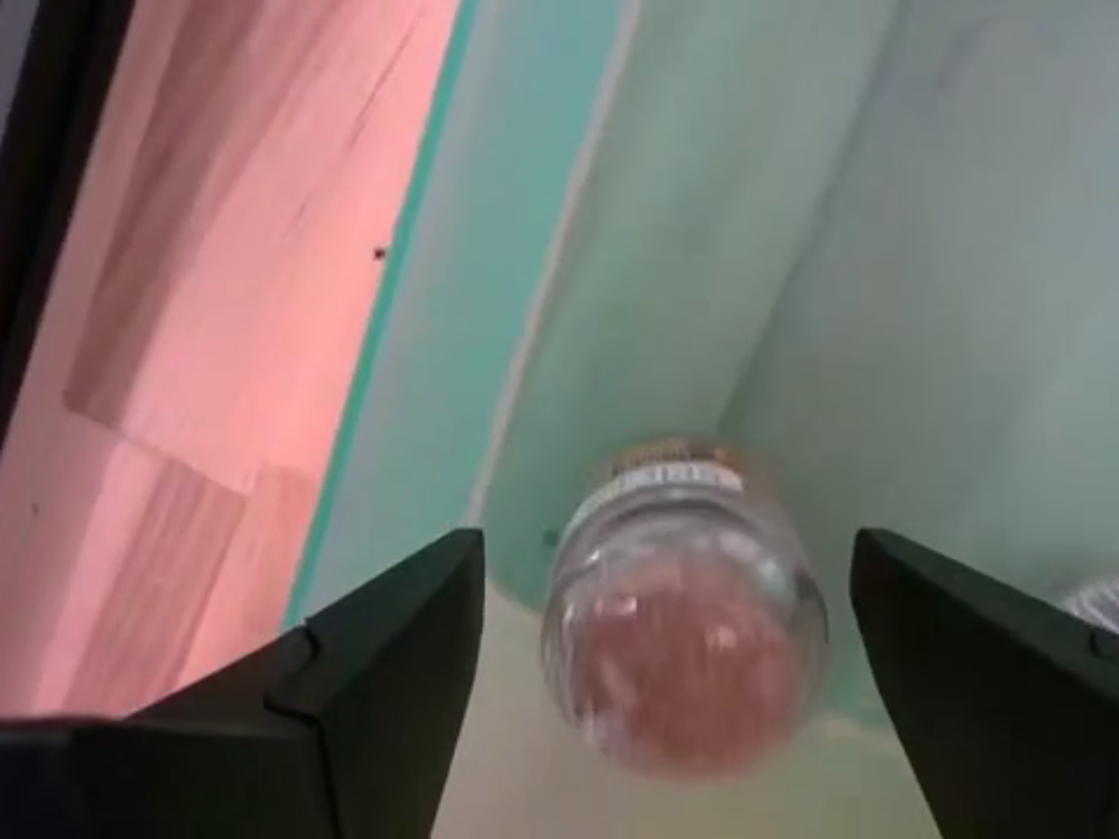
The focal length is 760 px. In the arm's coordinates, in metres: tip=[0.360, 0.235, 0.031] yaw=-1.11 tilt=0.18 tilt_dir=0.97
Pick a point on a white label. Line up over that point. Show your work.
White label: pixel (695, 474)
Spot straight below the gripper: (675, 558)
Error right in the picture ≈ 0.003 m
Error up in the picture ≈ 0.010 m
Picture right, in the arm's axes = (cos(yaw), sin(yaw)) = (cos(-1.11), sin(-1.11)) = (0.445, -0.896)
Picture up, in the arm's axes = (-sin(yaw), cos(yaw)) = (0.896, 0.445)
Move = error right × picture right + error up × picture up = 0.003 × (0.445, -0.896) + 0.010 × (0.896, 0.445) = (0.010, 0.002) m
New position = tip + move = (0.360, 0.235) + (0.010, 0.002) = (0.370, 0.237) m
Length of the move = √(0.010² + 0.002²) = 0.010 m
Lined up already (within 0.02 m)? 0.010 < 0.02, so yes
